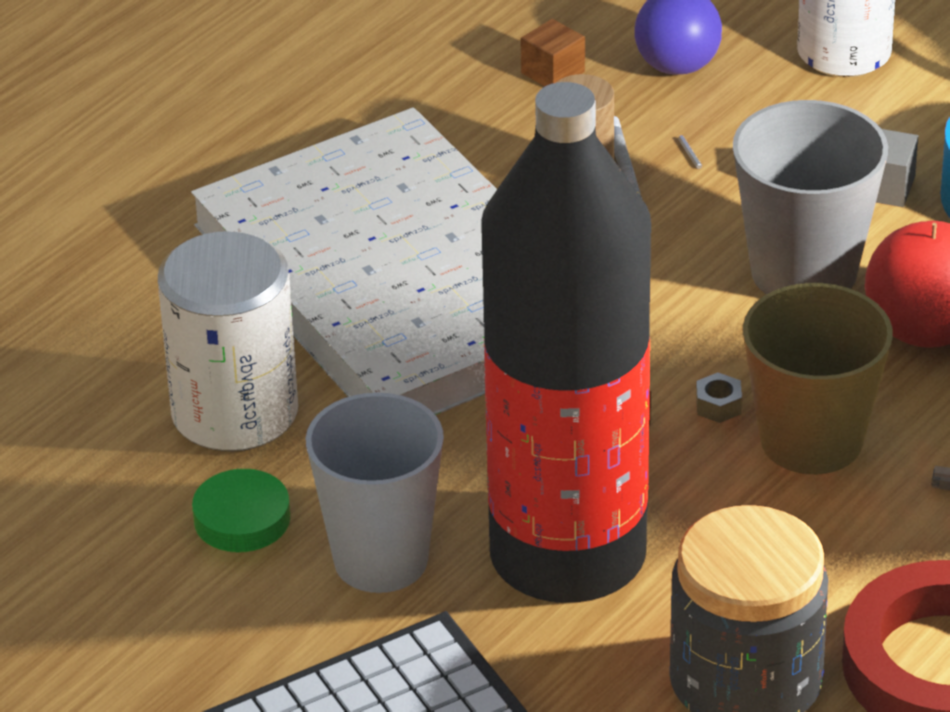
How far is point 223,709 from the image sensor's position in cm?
190.0

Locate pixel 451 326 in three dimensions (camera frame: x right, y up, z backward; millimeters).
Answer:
(-14, 17, -2115)

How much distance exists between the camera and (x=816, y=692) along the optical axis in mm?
1906

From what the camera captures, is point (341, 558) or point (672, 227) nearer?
point (341, 558)

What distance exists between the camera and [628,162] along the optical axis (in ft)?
7.42

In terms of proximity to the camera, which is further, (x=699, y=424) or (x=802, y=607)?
(x=699, y=424)

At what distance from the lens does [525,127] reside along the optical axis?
230.6 centimetres

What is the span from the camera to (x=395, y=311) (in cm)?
212.7

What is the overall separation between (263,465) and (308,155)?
26.0 cm

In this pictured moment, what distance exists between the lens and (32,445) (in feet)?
6.84

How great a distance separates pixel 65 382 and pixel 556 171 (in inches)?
17.15

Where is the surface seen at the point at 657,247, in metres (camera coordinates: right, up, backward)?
(0.112, 0.067, -2.211)

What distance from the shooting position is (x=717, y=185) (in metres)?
2.26

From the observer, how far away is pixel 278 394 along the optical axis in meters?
2.06

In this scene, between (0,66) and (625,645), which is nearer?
(625,645)

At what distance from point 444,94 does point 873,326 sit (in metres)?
0.41

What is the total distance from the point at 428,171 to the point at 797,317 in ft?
0.95

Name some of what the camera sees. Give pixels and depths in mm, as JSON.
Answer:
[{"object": "jar", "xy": [748, 613], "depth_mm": 1841}, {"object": "nut", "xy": [719, 389], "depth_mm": 2099}]
